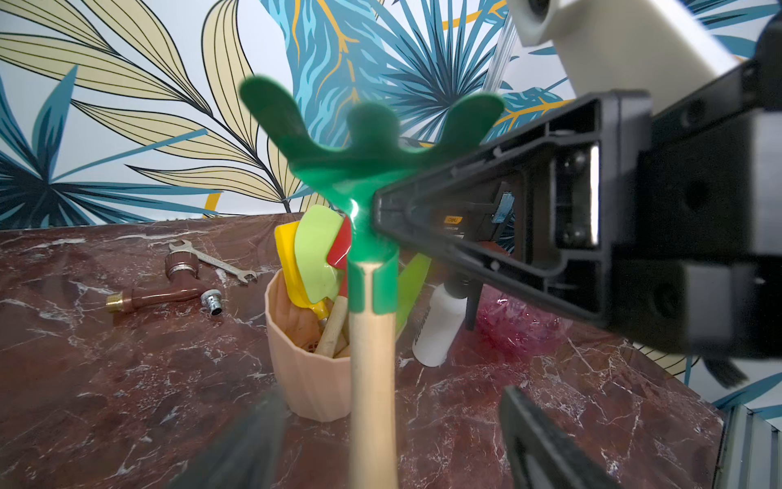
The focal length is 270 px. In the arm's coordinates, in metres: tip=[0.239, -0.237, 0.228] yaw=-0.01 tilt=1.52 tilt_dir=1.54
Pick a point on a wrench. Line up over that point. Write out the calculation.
Wrench: pixel (212, 259)
Spot straight below the gripper: (385, 411)
Gap right in the picture ≈ -0.229 m
Gap up in the picture ≈ 0.306 m
Picture right, in the arm's axes = (cos(yaw), sin(yaw)) = (cos(-0.01), sin(-0.01)) = (1.000, -0.010)
Picture up, in the arm's axes = (-sin(yaw), cos(yaw)) = (0.010, 1.000)
Move = gap right · picture right + gap up · picture up = -0.229 · (1.000, -0.010) + 0.306 · (0.010, 1.000) = (-0.226, 0.308) m
Goal = tip + move = (0.239, -0.237) + (-0.226, 0.308) = (0.013, 0.071) m
Length of the move = √((-0.226)² + 0.308²) = 0.382 m
Lined up already (within 0.02 m)? 0.382 ≥ 0.02, so no
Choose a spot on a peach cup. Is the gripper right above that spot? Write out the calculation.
Peach cup: pixel (304, 382)
Spot straight below the gripper: (385, 411)
Gap right in the picture ≈ -0.038 m
Gap up in the picture ≈ 0.092 m
Picture right, in the arm's axes = (cos(yaw), sin(yaw)) = (cos(-0.01), sin(-0.01)) = (1.000, -0.010)
Picture up, in the arm's axes = (-sin(yaw), cos(yaw)) = (0.010, 1.000)
Move = gap right · picture right + gap up · picture up = -0.038 · (1.000, -0.010) + 0.092 · (0.010, 1.000) = (-0.037, 0.092) m
Goal = tip + move = (0.239, -0.237) + (-0.037, 0.092) = (0.202, -0.145) m
Length of the move = √((-0.037)² + 0.092²) = 0.099 m
Lined up (within 0.02 m)? 0.099 ≥ 0.02, so no
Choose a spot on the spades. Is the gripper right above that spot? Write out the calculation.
Spades: pixel (312, 253)
Spot straight below the gripper: (385, 411)
Gap right in the picture ≈ -0.063 m
Gap up in the picture ≈ 0.196 m
Picture right, in the arm's axes = (cos(yaw), sin(yaw)) = (cos(-0.01), sin(-0.01)) = (1.000, -0.010)
Picture up, in the arm's axes = (-sin(yaw), cos(yaw)) = (0.010, 1.000)
Move = gap right · picture right + gap up · picture up = -0.063 · (1.000, -0.010) + 0.196 · (0.010, 1.000) = (-0.061, 0.197) m
Goal = tip + move = (0.239, -0.237) + (-0.061, 0.197) = (0.178, -0.040) m
Length of the move = √((-0.061)² + 0.197²) = 0.206 m
Lined up (within 0.02 m)? 0.206 ≥ 0.02, so no
